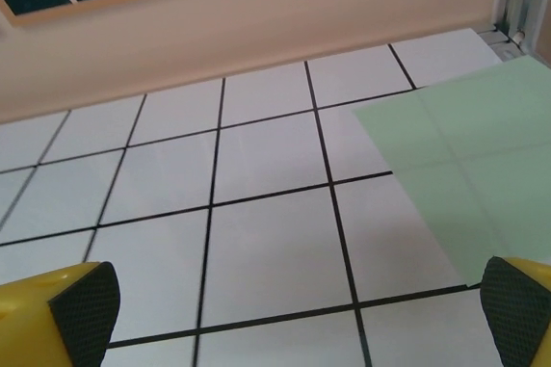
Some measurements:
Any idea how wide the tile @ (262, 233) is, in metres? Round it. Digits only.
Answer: 0.10
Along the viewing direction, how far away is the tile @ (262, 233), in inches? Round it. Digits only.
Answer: 11
